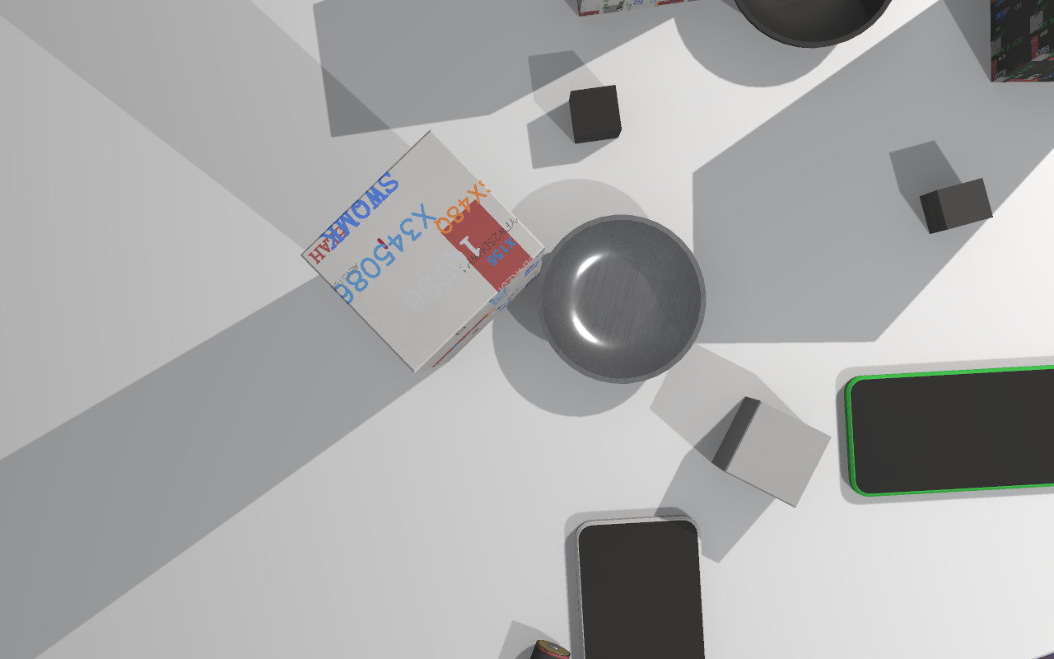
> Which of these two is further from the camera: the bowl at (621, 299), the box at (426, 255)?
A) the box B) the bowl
B)
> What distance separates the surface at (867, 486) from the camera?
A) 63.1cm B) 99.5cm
A)
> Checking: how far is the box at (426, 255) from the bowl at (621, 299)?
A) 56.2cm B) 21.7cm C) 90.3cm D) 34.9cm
B)
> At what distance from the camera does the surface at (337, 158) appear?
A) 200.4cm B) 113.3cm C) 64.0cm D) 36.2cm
C)
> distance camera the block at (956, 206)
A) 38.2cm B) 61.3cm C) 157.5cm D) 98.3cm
B)
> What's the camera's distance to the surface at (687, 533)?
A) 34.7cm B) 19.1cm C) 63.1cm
C)
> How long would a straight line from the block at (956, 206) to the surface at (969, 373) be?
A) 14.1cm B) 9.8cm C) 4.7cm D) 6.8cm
B)
